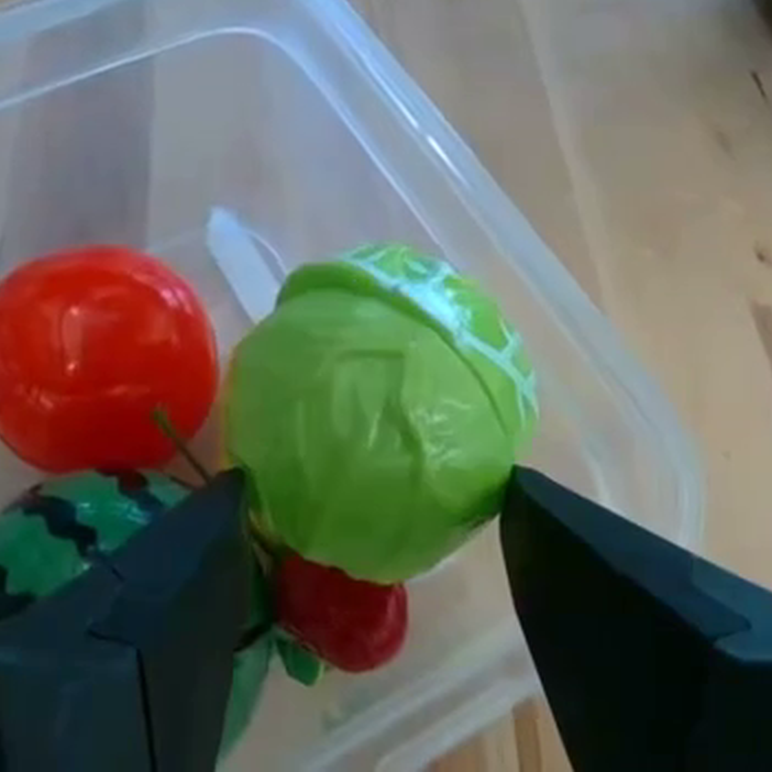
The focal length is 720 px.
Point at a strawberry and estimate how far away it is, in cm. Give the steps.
Location: (339, 610)
Endpoints: (278, 600), (403, 635)
Span in pixels = √((403 − 278)² + (635 − 600)²) = 130 px
True span ≈ 2.3 cm
Depth = focal length × true span / span in pixels = 720 × 2.3 / 130 = 12.7 cm
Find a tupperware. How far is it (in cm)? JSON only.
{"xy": [188, 119], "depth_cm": 23.4}
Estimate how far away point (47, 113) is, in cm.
23.3
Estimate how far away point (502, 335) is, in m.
0.109
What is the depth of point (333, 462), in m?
0.098
